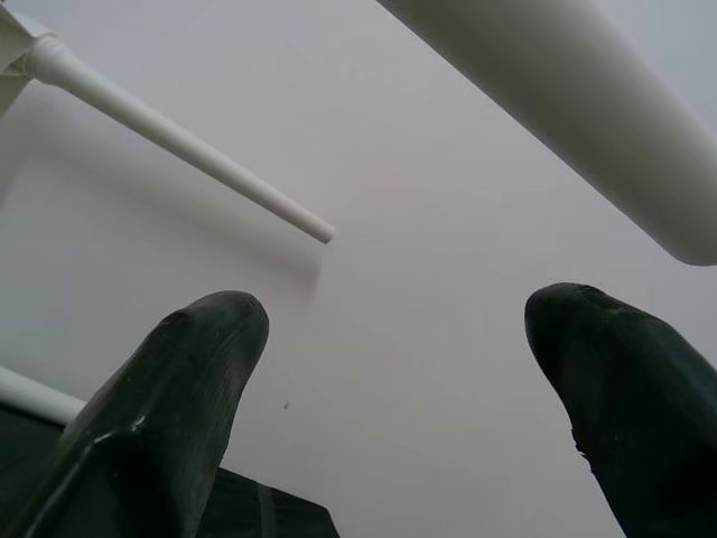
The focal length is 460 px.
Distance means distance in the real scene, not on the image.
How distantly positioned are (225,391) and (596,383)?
0.061 metres

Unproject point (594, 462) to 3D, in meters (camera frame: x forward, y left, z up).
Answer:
(0.074, -0.039, -0.033)

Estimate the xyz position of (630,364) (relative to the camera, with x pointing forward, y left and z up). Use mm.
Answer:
(68, -41, -16)

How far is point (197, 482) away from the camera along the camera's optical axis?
0.067m

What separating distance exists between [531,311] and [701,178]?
0.066 meters

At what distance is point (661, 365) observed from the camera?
0.064 m

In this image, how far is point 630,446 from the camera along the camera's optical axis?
67 mm

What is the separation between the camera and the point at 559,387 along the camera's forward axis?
8.8 centimetres

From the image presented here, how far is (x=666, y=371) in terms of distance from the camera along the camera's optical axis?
0.063m

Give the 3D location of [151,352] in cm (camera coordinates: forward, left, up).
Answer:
(6.6, 3.0, -1.3)

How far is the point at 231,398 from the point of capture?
0.079m

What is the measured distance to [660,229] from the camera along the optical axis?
0.437 feet

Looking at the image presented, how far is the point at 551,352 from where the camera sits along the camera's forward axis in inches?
3.62

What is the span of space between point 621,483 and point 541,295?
0.037 metres

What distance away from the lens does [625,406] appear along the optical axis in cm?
6.8
